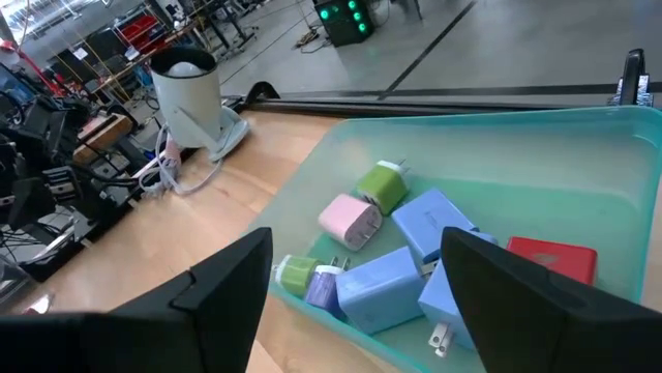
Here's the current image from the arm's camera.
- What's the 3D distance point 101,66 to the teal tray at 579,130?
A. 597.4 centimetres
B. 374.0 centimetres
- A
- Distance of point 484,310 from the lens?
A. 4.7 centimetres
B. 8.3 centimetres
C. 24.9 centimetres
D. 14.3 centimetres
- B
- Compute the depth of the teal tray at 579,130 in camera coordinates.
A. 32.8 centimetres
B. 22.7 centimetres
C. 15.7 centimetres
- B
